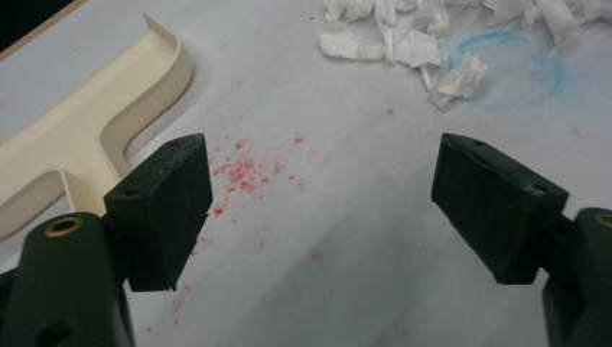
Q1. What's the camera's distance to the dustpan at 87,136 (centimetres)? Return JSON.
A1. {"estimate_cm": 20.3}

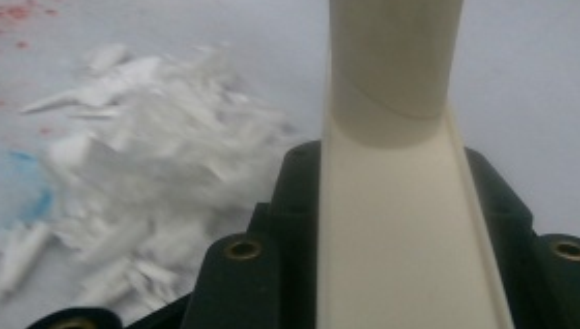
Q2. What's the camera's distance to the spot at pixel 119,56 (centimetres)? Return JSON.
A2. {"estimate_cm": 24.2}

